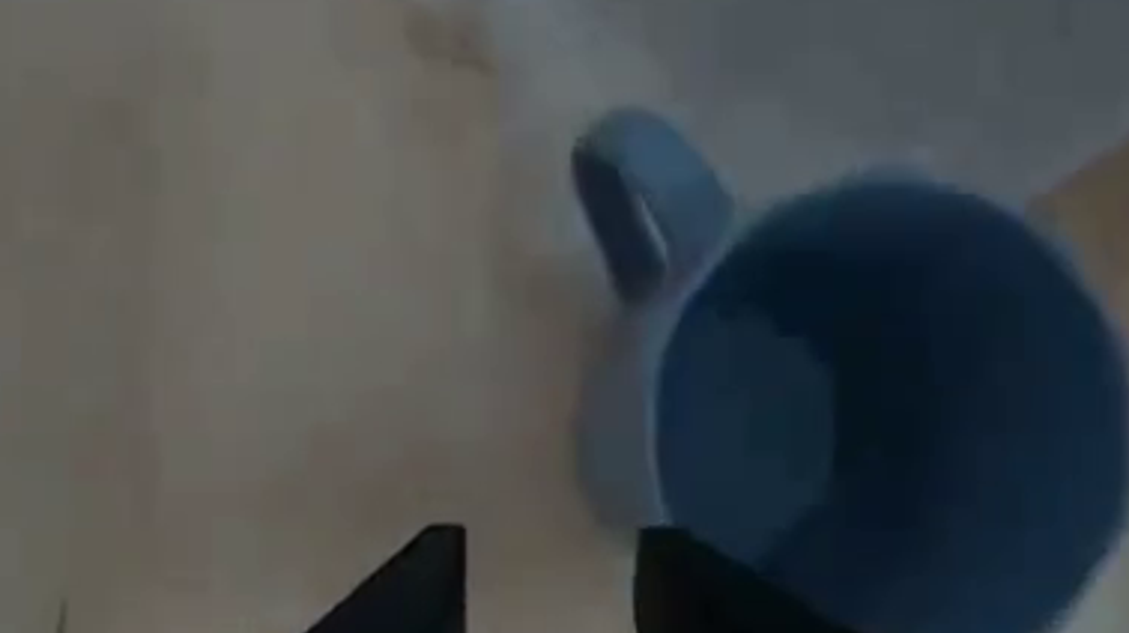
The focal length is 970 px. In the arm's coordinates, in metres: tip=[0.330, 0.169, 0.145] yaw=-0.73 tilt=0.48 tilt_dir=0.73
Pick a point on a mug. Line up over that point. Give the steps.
Mug: at (885, 428)
Going straight down, the gripper lands at: (467, 537)
Error right in the picture ≈ 0.101 m
Error up in the picture ≈ 0.026 m
Picture right, in the arm's axes = (cos(yaw), sin(yaw)) = (cos(-0.73), sin(-0.73)) = (0.745, -0.667)
Picture up, in the arm's axes = (-sin(yaw), cos(yaw)) = (0.667, 0.745)
Move = error right * picture right + error up * picture up = 0.101 * (0.745, -0.667) + 0.026 * (0.667, 0.745) = (0.093, -0.048) m
Target = tip + move = (0.330, 0.169) + (0.093, -0.048) = (0.423, 0.121) m
Distance to move = sqrt(0.093^2 + (-0.048)^2) = 0.105 m
Already lined up (within 0.02 m)? 0.105 >= 0.02, so no
